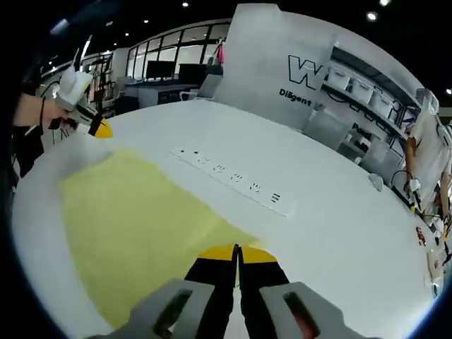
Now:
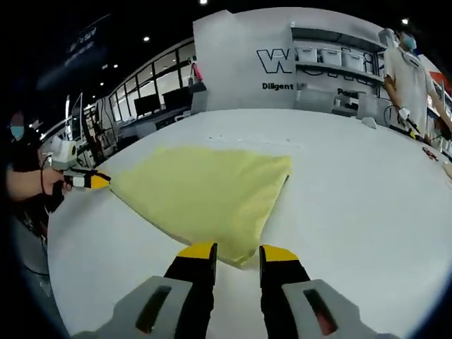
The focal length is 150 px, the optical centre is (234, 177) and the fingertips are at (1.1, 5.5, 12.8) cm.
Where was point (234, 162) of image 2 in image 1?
[195, 219]
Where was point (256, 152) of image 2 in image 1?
[224, 216]
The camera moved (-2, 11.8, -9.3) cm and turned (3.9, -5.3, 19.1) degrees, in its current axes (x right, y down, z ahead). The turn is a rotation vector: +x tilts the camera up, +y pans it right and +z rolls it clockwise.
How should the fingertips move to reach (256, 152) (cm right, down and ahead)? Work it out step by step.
Same point in image 1: (224, 216)
Lens distortion: small
Without the rotation = (224, 216) rotated by (-3.9, 5.3, -19.1) degrees = (253, 226)
Disparity in y = 226 - 152 = 74 px
Pixels from centre = 226 - 177 = 49 px
Depth = (focal length * move down - pixels from centre * move ahead) / disparity = (150 * 11.8 - 49 * (-9.3)) / 74 = (1770 - (-455.7)) / 74 = 2225.7 / 74 = 30.1 cm
Right of the camera = (x - centre x) * depth / focal length = (256 - 234) * 30.1 / 150 = 4.4 cm
Down from the camera = (y - centre y) * depth / focal length = (152 - 177) * 30.1 / 150 = -5.0 cm
Offset = (right, down, depth) - fingertips = (4.4, -5.0, 30.1) - (1.1, 5.5, 12.8) = (3.3, -10.5, 17.3) cm
Would the fingertips close on that exact spot? no
